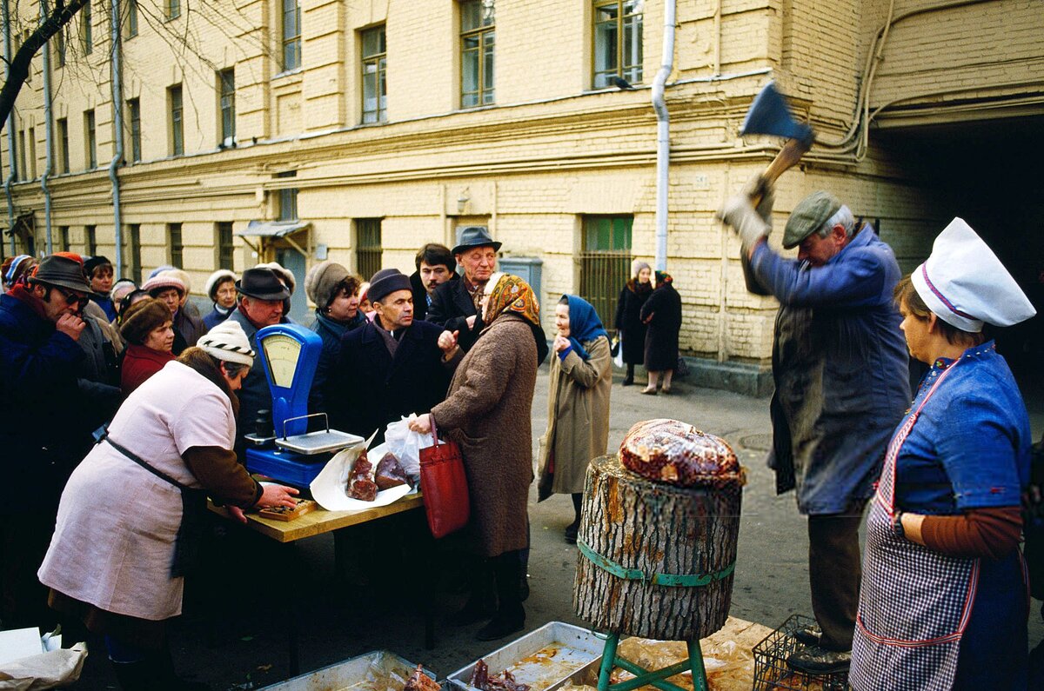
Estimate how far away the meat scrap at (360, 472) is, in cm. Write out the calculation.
Edge pixels: (365, 448), (358, 499)
Real size: about 24.1 cm
Size in the image = sqrt((365 - 358)^2 + (499 - 448)^2) = 51 px
Focal length: about 820 px
Depth = focal length * real size / size in the image = 820 * 24.1 / 51 = 387.5 cm
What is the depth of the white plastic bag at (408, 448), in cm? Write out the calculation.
Edge pixels: (384, 433), (419, 479)
Real size: about 27.7 cm
Size in the image = sqrt((419 - 384)^2 + (479 - 433)^2) = 58 px
Depth = focal length * real size / size in the image = 820 * 27.7 / 58 = 391.6 cm
